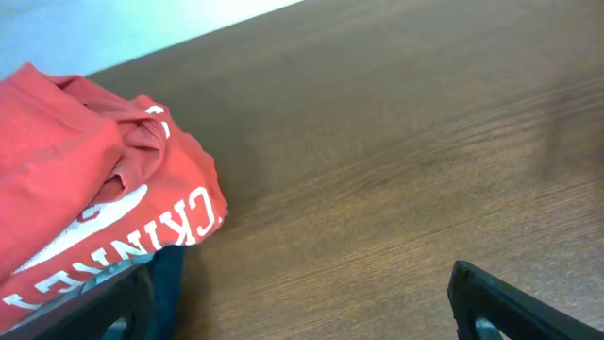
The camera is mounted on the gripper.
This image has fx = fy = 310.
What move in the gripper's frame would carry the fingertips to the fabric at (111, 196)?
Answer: left by 5.9 inches, down by 2.0 inches, forward by 5.3 inches
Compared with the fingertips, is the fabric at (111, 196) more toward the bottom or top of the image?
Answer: top
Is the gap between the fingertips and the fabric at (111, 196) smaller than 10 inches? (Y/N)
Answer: Y
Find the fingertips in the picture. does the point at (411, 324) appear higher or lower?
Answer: lower
